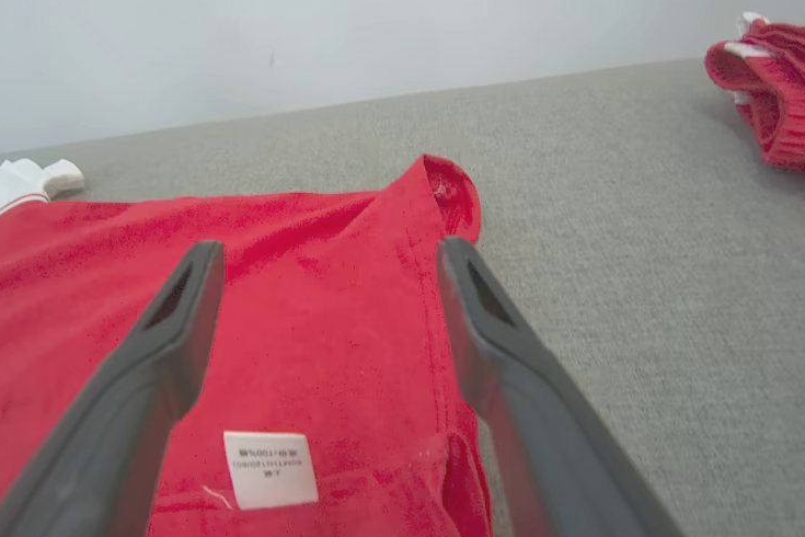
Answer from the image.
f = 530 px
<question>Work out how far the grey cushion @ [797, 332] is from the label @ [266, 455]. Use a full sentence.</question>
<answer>The label @ [266, 455] lies at a distance from the grey cushion @ [797, 332] of about 204 millimeters.</answer>
